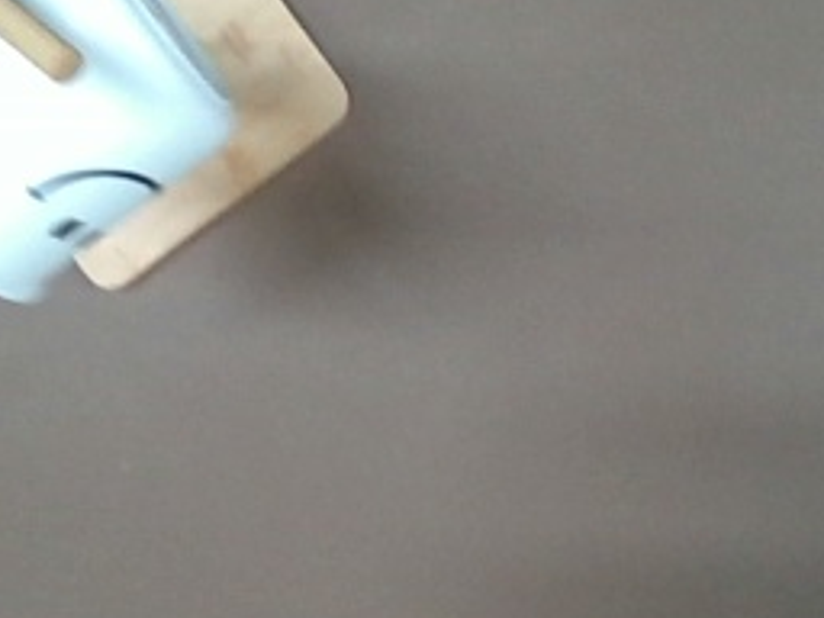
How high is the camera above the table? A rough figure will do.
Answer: approximately 63 cm
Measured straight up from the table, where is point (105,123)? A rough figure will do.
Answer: approximately 30 cm
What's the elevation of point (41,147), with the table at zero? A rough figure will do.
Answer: approximately 30 cm
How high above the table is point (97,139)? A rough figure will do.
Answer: approximately 30 cm
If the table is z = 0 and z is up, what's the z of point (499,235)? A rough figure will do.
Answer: approximately 0 cm
